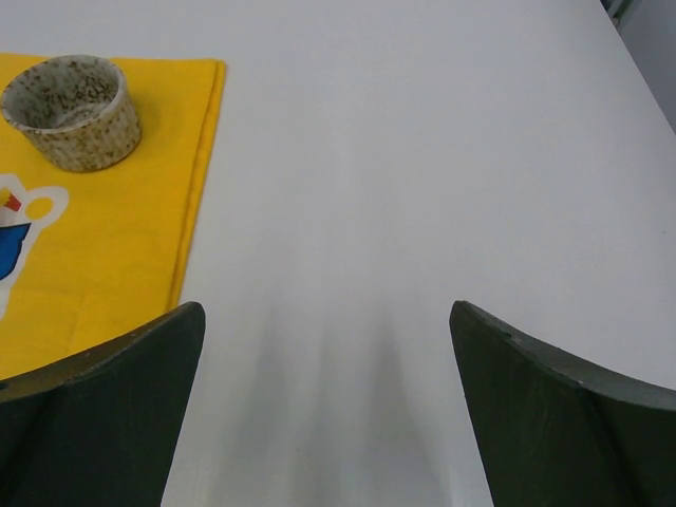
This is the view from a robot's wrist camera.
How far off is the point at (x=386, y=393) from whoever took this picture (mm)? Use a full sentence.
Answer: The point at (x=386, y=393) appears at a camera distance of 203 millimetres.
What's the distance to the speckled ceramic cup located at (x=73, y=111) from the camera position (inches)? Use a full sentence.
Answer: The distance from the camera to the speckled ceramic cup located at (x=73, y=111) is 11.3 inches.
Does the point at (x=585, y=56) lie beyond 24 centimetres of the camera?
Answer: yes
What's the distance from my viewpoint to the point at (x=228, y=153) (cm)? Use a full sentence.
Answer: The z-distance from the camera to the point at (x=228, y=153) is 28.1 centimetres.
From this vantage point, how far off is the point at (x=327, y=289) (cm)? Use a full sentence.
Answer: From the lens, the point at (x=327, y=289) is about 23.2 centimetres away.
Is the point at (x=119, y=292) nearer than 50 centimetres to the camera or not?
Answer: yes
